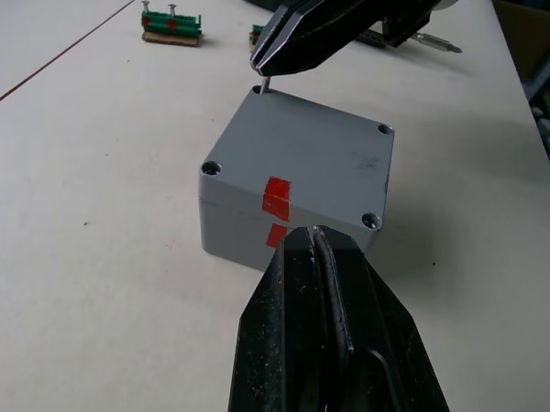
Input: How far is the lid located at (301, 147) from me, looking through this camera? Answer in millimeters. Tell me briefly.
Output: That's 153mm.
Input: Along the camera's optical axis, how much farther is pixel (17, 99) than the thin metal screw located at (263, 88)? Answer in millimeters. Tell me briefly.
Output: Roughly 60mm farther from the camera.
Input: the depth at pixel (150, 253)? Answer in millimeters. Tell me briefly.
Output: Roughly 181mm from the viewpoint.
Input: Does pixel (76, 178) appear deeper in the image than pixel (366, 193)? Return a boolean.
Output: true
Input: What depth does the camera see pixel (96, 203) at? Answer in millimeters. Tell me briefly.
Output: It's roughly 196mm from the lens.
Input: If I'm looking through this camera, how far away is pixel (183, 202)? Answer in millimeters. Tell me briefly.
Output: Close to 204mm.
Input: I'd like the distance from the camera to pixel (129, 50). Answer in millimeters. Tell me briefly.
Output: I'd say 294mm.
